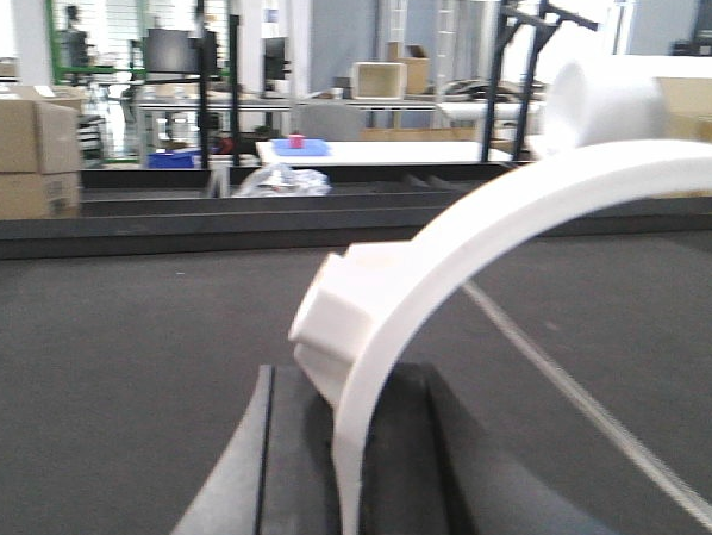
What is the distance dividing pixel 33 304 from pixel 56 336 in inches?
4.97

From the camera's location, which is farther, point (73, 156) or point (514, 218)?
point (73, 156)

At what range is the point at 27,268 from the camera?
1036 millimetres

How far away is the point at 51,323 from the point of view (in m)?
0.85

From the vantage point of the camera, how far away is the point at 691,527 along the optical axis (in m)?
0.53

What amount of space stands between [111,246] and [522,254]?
76.9cm

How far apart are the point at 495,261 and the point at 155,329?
634 millimetres

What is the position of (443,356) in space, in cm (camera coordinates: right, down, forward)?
(11.7, 12.1, 81.0)

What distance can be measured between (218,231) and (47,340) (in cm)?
34.4

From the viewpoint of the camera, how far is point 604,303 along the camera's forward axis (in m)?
0.99

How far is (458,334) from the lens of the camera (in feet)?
2.84

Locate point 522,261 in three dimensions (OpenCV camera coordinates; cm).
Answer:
(31.8, -1.2, 115.3)

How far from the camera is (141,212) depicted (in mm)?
1253

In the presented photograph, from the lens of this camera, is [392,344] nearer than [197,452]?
Yes

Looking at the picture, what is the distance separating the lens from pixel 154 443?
2.014 feet

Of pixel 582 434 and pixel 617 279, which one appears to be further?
pixel 617 279

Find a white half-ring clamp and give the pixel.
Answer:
(478, 232)

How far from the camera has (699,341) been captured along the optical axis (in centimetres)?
87.3
